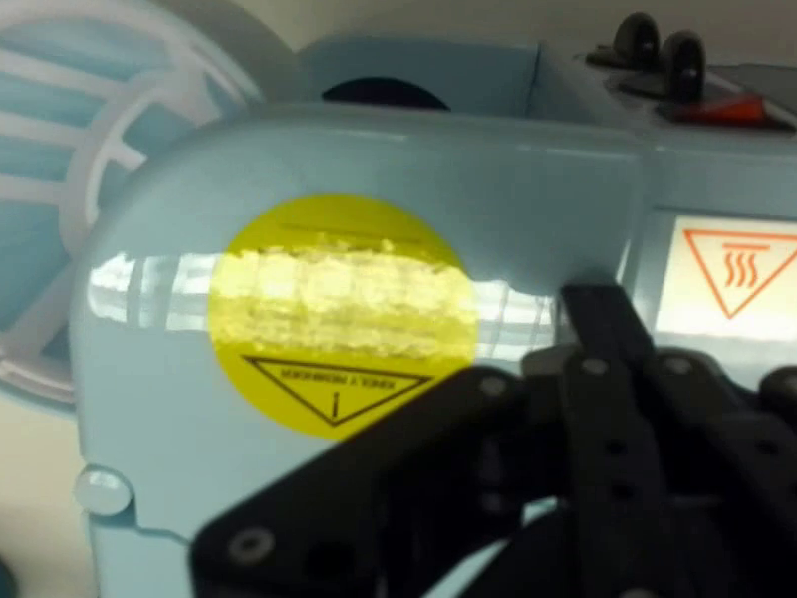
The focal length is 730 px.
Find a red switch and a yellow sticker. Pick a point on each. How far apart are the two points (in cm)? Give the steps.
Red switch: at (741, 112), depth ≈ 17.8 cm
Yellow sticker: at (342, 308), depth ≈ 17.3 cm
Gap in the image plane ≈ 10.7 cm
Depth gap = 17.8 - 17.3 = 0.5 cm
Distance = sqrt(gap in the image plane^2 + depth gap^2) = sqrt(10.7^2 + 0.5^2) = 10.7 cm
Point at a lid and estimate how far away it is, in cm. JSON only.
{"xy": [372, 153], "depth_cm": 15.9}
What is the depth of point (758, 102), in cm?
18.0
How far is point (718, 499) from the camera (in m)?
0.098
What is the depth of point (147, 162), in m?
0.164
